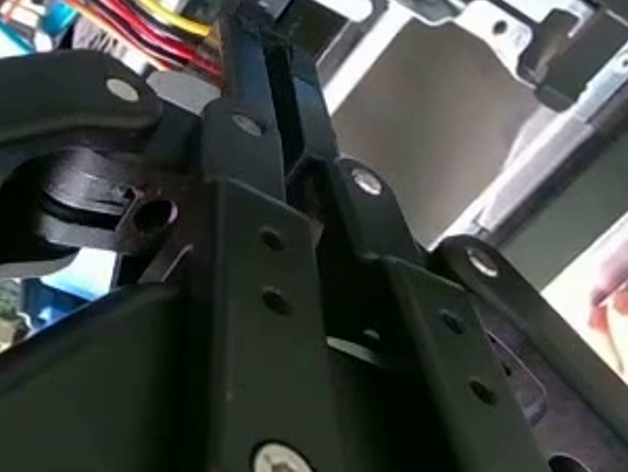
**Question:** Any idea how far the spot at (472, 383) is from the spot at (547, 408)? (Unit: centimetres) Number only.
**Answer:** 2.4

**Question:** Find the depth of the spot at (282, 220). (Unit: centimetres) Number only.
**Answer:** 9.9

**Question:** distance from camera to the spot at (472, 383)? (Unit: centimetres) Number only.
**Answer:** 9.1

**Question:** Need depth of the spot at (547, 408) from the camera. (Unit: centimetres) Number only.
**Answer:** 11.1

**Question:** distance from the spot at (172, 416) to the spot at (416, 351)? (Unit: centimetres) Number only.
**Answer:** 2.9

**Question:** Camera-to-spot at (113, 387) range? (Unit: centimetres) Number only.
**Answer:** 7.5

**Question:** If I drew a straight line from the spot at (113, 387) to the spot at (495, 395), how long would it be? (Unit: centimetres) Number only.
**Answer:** 4.0

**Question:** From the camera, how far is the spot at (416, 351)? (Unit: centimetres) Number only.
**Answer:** 9.3

